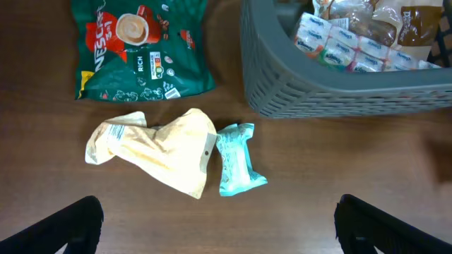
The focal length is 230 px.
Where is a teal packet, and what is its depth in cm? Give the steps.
Location: (236, 159)
Endpoints: (229, 125), (244, 191)
Span in pixels = sqrt((244 - 229)^2 + (191 - 125)^2) = 68 px
Physical span ≈ 11.5 cm
Depth = focal length * physical span / span in pixels = 230 * 11.5 / 68 = 38.9 cm
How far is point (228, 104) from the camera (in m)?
0.44
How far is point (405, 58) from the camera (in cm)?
37.9
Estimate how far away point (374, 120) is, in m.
0.47
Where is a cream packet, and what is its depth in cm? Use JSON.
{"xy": [159, 149], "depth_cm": 38.2}
